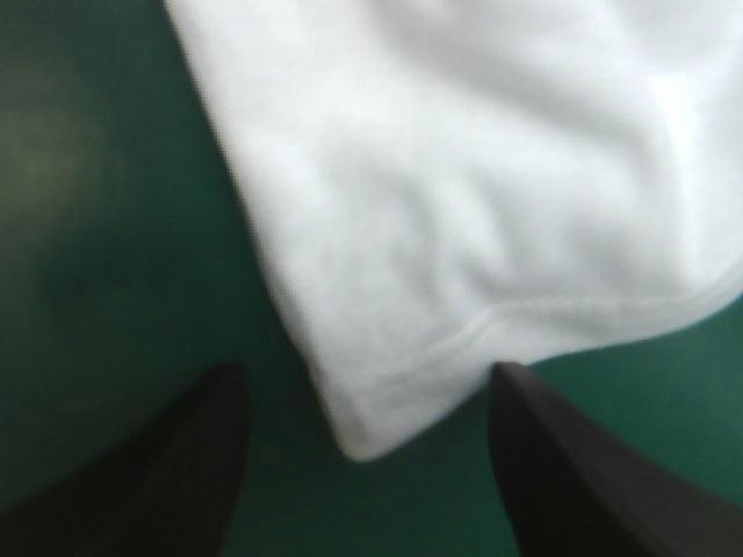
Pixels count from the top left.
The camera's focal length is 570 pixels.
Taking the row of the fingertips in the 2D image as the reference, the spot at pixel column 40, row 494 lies below it.
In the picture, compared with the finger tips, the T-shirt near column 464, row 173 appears higher.
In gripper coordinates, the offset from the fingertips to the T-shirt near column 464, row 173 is 0.017 m to the right, 0.048 m up and 0.003 m forward.
